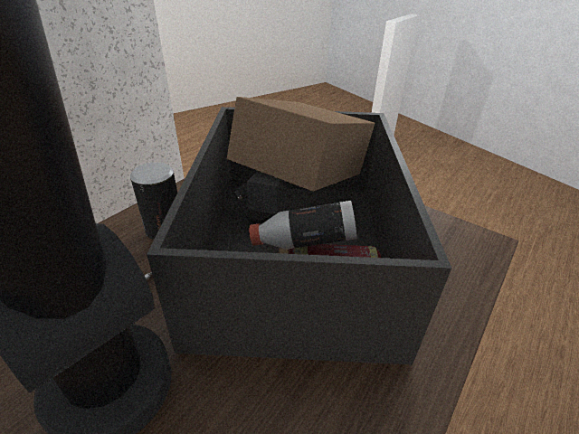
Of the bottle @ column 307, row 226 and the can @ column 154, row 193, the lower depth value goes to the bottle.
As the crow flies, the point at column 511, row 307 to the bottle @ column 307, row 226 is 160 centimetres.
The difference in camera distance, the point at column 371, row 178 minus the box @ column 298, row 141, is 25 centimetres.
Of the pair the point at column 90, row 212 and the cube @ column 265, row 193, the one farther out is the cube @ column 265, row 193.
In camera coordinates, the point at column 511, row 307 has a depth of 168 centimetres.
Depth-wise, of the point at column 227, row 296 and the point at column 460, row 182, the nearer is the point at column 227, row 296.
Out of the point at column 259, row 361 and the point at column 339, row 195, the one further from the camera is the point at column 339, row 195.
